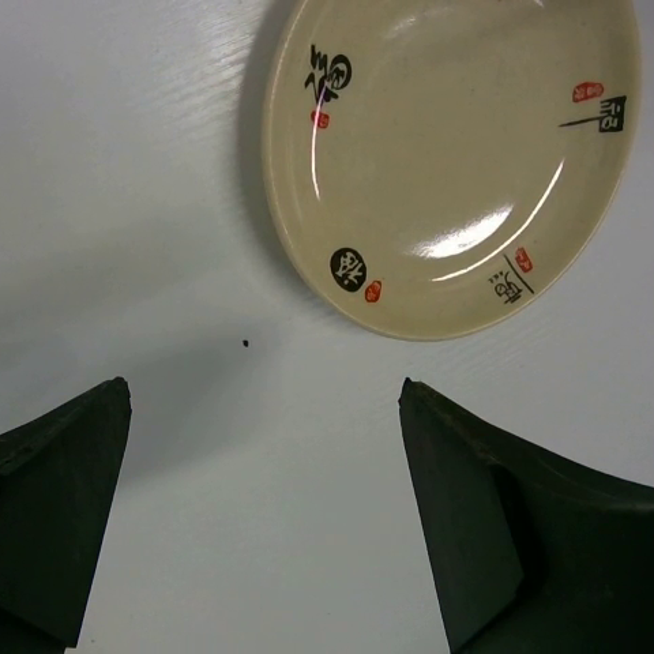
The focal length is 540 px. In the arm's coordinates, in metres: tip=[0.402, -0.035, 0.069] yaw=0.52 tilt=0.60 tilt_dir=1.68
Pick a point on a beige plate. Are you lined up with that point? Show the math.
Beige plate: at (447, 136)
Where the gripper would land if lowered straight down: (227, 327)
Offset right in the image: about 0.086 m
Offset up in the image: about 0.068 m
Image right, in the arm's axes = (cos(yaw), sin(yaw)) = (cos(0.52), sin(0.52)) = (0.868, 0.497)
Image up, in the arm's axes = (-sin(yaw), cos(yaw)) = (-0.497, 0.868)
Move = offset right * image right + offset up * image up = 0.086 * (0.868, 0.497) + 0.068 * (-0.497, 0.868) = (0.041, 0.102) m
New position = tip + move = (0.402, -0.035) + (0.041, 0.102) = (0.443, 0.067) m
Length of the move = sqrt(0.041^2 + 0.102^2) = 0.110 m
Lined up (within 0.02 m)? 0.110 >= 0.02, so no
